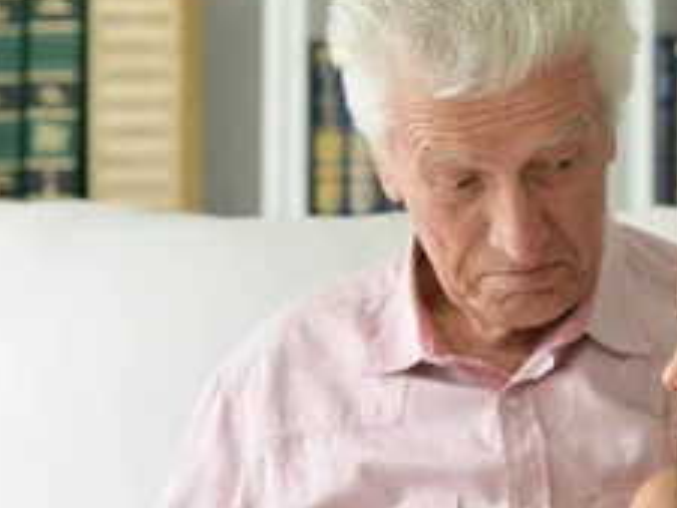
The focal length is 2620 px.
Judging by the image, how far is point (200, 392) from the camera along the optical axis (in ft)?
7.20

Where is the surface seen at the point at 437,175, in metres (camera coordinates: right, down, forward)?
(0.08, -0.06, 2.00)

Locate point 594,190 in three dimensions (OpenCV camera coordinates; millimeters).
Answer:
(195, -48, 1997)

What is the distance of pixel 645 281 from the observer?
2060mm

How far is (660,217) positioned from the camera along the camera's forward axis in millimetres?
2266

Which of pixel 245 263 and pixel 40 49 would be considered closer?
pixel 245 263

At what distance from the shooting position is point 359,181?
3.09 metres

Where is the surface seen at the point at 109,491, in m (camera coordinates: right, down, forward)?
(-0.19, 0.20, 2.18)

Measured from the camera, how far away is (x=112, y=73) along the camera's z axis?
315 centimetres

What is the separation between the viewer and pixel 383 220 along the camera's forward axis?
7.61 ft

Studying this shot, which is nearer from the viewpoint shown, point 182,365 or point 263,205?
point 182,365

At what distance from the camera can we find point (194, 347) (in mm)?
2217

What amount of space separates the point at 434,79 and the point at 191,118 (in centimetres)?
122

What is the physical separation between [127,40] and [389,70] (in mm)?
1177

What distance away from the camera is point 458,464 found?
1.98m

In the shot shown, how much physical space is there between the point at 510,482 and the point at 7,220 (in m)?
0.63

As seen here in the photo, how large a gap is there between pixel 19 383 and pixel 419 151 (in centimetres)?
46

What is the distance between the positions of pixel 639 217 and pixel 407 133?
1.14ft

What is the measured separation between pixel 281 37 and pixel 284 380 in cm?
114

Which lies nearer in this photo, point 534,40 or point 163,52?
point 534,40

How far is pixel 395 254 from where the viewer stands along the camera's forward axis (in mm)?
2257
